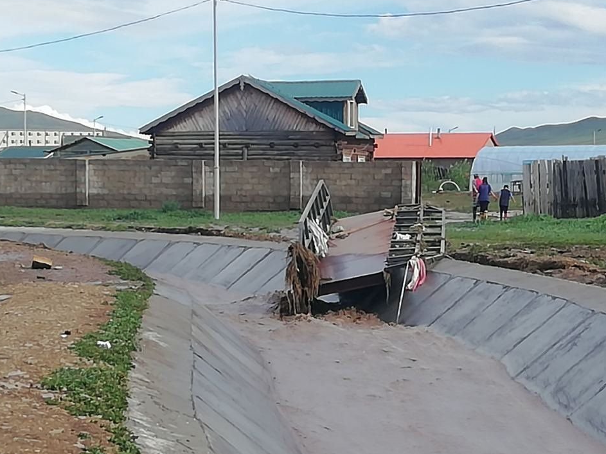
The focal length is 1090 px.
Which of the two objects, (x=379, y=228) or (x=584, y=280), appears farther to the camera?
(x=379, y=228)

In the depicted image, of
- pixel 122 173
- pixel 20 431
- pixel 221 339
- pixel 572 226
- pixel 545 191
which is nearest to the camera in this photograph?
pixel 20 431

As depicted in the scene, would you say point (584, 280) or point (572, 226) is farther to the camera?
point (572, 226)

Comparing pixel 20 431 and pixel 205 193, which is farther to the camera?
pixel 205 193

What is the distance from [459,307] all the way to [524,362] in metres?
4.07

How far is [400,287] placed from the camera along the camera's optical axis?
21.4m

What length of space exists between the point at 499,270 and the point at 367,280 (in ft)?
8.35

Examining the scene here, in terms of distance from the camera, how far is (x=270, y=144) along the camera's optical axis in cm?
4588

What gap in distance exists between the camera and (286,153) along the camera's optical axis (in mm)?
45840

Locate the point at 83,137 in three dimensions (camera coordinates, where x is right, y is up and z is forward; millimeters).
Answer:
(-12810, 5199, 65325)

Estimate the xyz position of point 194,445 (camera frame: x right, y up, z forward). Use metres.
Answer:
(-0.88, -1.78, 8.92)

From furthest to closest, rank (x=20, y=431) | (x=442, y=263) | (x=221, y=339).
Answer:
(x=442, y=263) → (x=221, y=339) → (x=20, y=431)

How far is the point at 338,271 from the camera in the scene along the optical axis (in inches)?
860

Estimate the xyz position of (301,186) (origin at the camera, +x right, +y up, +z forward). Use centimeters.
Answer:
(-6, 144, 3924)

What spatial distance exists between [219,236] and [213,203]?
31.5 ft

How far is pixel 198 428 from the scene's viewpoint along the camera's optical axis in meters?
9.60

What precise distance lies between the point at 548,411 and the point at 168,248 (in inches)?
718

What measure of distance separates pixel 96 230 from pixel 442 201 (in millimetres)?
21888

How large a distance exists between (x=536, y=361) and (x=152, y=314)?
17.9 ft

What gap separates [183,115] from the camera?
4651 centimetres

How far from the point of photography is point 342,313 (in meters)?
21.2

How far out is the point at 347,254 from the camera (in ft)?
76.8

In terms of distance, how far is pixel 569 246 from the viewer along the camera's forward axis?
78.5 feet
